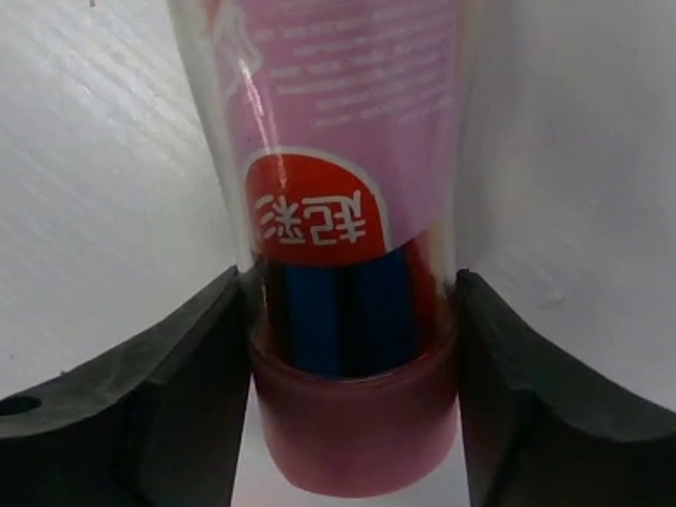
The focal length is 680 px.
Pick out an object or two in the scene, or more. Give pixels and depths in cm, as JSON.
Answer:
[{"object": "pink tube", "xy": [331, 49], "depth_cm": 9.1}]

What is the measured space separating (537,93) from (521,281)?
0.143 ft

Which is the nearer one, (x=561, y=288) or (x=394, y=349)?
(x=394, y=349)

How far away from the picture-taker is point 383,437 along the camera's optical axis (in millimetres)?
126

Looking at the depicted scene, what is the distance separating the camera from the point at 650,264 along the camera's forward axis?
0.147 m

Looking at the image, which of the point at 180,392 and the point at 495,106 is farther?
the point at 495,106

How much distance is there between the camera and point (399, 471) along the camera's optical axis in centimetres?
13.1

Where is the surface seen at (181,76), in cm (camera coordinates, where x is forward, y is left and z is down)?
(13.8, 3.2, -3.6)

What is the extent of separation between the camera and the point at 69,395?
83mm

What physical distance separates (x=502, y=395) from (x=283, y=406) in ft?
0.174

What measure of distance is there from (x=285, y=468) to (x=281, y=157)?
0.067 m

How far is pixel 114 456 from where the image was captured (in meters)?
0.072

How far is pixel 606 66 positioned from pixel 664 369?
77 mm

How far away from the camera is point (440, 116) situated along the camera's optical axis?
0.342 feet

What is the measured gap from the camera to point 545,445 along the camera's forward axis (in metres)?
0.063

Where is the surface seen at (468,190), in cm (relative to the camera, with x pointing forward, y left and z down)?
(14.3, -2.8, -1.4)

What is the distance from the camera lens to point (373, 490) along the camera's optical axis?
13.3cm

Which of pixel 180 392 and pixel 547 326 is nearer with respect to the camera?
pixel 180 392
